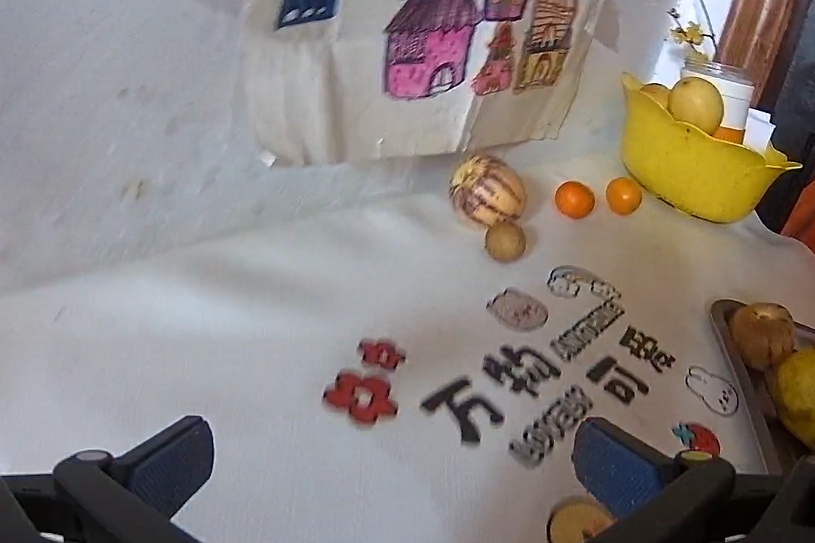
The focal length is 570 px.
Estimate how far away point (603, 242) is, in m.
0.430
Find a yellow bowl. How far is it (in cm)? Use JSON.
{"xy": [716, 180], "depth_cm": 48.4}
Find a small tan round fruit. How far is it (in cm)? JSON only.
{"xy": [695, 101], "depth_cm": 44.8}
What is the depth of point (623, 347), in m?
0.317
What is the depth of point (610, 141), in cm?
63.2
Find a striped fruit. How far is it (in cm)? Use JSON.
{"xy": [487, 194], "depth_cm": 36.8}
